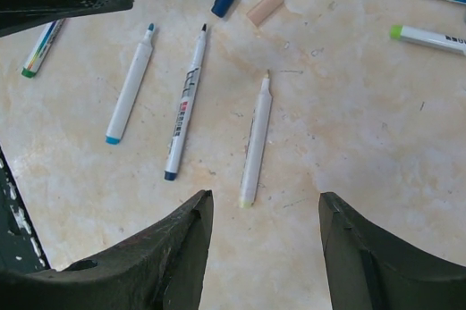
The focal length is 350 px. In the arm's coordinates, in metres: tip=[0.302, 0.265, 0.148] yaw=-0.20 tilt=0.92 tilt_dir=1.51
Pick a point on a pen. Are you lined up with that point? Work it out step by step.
Pen: at (191, 81)
Going straight down, the gripper lands at: (300, 181)
Gap right in the picture ~ -0.090 m
Gap up in the picture ~ 0.082 m
Picture right, in the arm's axes = (cos(yaw), sin(yaw)) = (cos(-0.20), sin(-0.20)) = (0.980, -0.199)
Picture up, in the arm's axes = (-sin(yaw), cos(yaw)) = (0.199, 0.980)
Move = gap right * picture right + gap up * picture up = -0.090 * (0.980, -0.199) + 0.082 * (0.199, 0.980) = (-0.072, 0.098) m
Goal = tip + move = (0.302, 0.265) + (-0.072, 0.098) = (0.230, 0.363) m
Distance to move = sqrt((-0.072)**2 + 0.098**2) = 0.122 m
Lined up (within 0.02 m)? 0.122 >= 0.02, so no
